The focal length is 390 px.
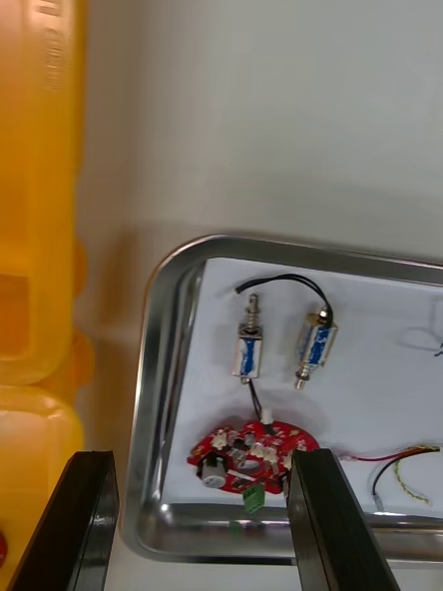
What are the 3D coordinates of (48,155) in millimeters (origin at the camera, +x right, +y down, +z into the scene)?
(-58, -47, 127)

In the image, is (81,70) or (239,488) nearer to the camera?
(81,70)

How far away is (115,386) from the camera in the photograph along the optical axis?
0.839ft

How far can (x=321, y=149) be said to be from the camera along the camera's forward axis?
20.3cm

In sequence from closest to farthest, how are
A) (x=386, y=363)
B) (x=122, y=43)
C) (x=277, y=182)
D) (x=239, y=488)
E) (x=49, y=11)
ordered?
(x=49, y=11) < (x=122, y=43) < (x=277, y=182) < (x=386, y=363) < (x=239, y=488)

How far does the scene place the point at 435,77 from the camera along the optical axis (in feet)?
0.63

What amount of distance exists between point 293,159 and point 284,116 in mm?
22

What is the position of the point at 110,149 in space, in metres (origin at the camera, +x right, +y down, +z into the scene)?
(-0.056, -0.073, 0.191)

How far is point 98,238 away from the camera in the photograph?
21.0cm

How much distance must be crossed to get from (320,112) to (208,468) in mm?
231

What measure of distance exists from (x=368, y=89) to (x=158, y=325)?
160 millimetres

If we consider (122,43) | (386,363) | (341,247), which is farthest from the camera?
(386,363)

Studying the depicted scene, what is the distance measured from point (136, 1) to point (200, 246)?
0.368 ft

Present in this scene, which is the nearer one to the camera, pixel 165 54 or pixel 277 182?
pixel 165 54

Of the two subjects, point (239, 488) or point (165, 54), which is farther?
point (239, 488)

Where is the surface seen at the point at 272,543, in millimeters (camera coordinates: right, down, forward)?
(40, 193, 313)

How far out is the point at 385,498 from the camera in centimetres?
33.5

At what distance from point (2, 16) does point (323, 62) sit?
14.6 cm

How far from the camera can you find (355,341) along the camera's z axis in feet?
0.85

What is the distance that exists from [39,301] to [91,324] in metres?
0.09

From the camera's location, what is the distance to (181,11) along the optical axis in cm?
16.8

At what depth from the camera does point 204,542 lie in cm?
30.4

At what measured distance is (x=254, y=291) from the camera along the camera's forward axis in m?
0.23
